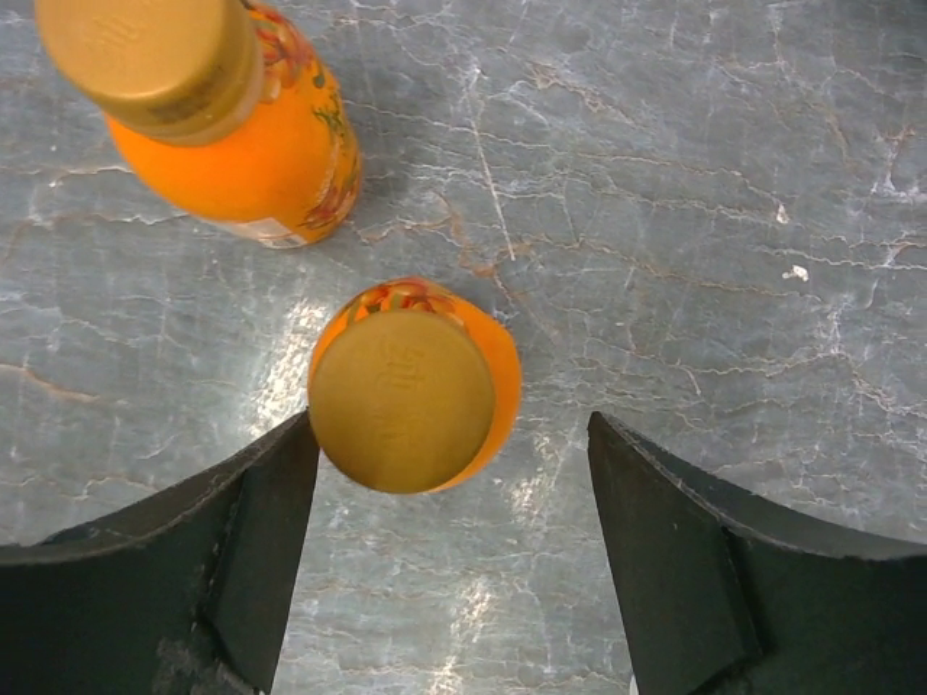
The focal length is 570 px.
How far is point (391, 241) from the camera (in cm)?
23.4
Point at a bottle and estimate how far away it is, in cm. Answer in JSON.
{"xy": [220, 102], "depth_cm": 12.8}
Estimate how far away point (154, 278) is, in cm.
23.1
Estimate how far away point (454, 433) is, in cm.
11.7
